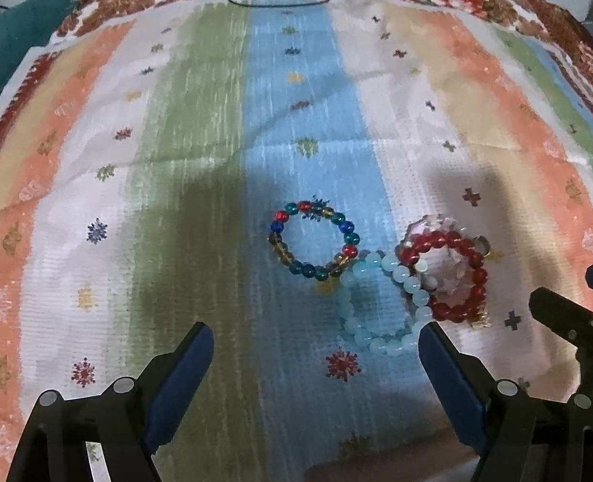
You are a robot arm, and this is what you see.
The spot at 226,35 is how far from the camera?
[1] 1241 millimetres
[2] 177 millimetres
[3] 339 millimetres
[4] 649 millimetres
[3] 339 millimetres
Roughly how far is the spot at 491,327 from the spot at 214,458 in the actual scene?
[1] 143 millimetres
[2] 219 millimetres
[2] 219 millimetres
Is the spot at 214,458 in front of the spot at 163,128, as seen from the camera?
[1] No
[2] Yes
[2] Yes
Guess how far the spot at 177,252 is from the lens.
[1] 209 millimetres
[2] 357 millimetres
[1] 209 millimetres
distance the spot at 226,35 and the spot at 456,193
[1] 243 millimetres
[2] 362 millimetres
[2] 362 millimetres
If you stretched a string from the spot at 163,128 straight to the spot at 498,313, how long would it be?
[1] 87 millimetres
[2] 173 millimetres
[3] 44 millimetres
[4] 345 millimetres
[4] 345 millimetres
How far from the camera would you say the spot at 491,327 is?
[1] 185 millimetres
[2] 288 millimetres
[1] 185 millimetres
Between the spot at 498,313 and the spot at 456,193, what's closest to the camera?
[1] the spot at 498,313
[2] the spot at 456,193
[1] the spot at 498,313
